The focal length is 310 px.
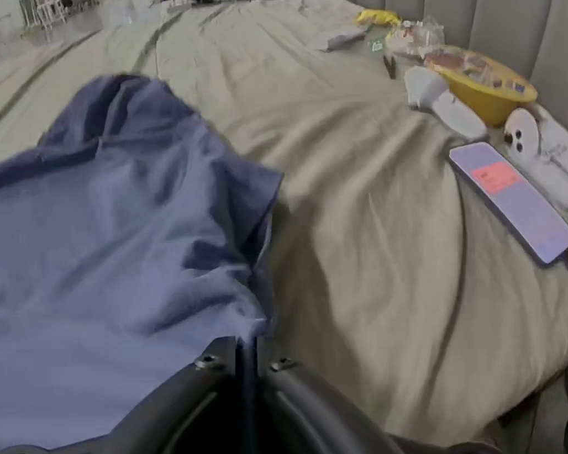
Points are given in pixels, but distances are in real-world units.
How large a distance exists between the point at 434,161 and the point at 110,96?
0.372 metres

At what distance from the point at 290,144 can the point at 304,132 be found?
1.13 inches

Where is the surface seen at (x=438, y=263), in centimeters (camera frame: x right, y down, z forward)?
(12.0, 2.9, 22.4)

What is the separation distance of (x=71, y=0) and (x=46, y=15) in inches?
38.36

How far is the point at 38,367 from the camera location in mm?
140

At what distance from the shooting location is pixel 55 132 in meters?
0.282

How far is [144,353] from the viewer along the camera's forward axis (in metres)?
0.153

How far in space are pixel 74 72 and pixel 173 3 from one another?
302.9 cm

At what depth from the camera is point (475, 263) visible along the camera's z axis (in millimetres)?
224

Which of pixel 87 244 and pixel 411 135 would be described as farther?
pixel 411 135

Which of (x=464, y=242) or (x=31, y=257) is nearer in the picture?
(x=31, y=257)

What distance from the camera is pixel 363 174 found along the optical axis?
0.286 m

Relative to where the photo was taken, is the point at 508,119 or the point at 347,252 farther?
the point at 508,119

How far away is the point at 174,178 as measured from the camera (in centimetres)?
24.4

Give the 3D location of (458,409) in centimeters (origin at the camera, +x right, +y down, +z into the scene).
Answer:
(11.0, 11.2, 15.5)

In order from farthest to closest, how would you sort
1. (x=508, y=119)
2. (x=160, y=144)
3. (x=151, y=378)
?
(x=508, y=119), (x=160, y=144), (x=151, y=378)

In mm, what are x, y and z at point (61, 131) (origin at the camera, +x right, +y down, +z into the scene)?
(-251, -107, 283)

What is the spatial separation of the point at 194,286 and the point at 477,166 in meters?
0.303

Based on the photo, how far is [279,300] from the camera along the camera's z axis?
0.202m

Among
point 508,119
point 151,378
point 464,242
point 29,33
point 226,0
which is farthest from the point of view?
point 29,33

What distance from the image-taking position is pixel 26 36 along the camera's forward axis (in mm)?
3337

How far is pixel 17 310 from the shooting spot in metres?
0.164

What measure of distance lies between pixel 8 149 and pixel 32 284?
10.84 inches
